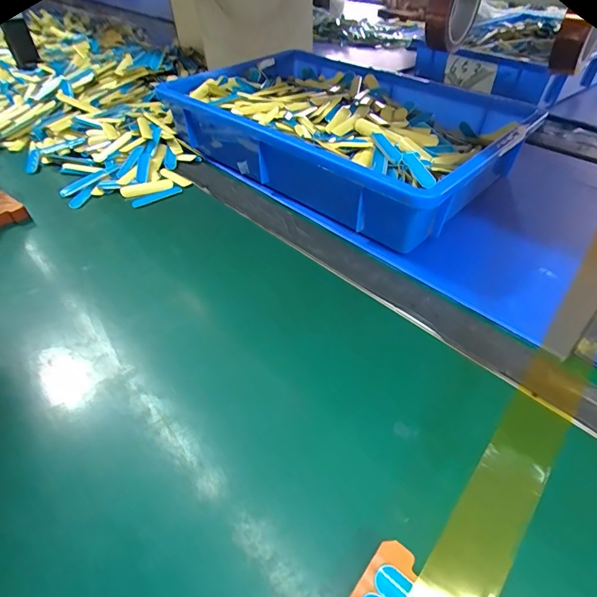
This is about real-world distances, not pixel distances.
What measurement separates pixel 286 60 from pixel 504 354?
0.615 m

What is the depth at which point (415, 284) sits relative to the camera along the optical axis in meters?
0.354

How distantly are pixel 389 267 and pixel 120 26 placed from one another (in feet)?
3.965

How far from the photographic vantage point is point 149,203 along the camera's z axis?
0.473 meters

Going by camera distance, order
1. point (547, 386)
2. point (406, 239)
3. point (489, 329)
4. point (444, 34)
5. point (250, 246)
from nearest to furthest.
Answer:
point (547, 386), point (489, 329), point (406, 239), point (250, 246), point (444, 34)

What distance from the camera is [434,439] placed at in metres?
0.250

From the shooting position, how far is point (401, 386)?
27.8 centimetres

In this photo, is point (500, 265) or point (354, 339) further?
point (500, 265)

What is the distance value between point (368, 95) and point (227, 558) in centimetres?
56.6

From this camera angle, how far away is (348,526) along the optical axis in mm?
219

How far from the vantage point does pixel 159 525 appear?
0.720ft

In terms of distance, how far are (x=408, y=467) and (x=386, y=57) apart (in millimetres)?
1155

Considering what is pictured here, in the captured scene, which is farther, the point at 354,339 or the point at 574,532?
the point at 354,339

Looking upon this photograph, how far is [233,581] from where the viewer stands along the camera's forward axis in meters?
0.200

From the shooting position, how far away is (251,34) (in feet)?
2.810

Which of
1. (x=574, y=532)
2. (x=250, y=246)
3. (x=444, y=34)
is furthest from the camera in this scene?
(x=444, y=34)

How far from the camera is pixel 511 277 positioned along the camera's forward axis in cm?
37.2

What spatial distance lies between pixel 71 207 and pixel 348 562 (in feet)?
1.665

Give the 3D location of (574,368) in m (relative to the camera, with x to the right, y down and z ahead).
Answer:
(0.209, 0.053, 0.287)

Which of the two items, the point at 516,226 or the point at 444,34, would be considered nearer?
the point at 516,226

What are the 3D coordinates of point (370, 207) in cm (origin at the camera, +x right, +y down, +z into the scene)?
(7.0, -8.8, 36.8)

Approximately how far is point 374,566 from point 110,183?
503 mm

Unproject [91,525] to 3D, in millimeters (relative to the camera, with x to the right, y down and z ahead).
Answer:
(-121, 133, 222)
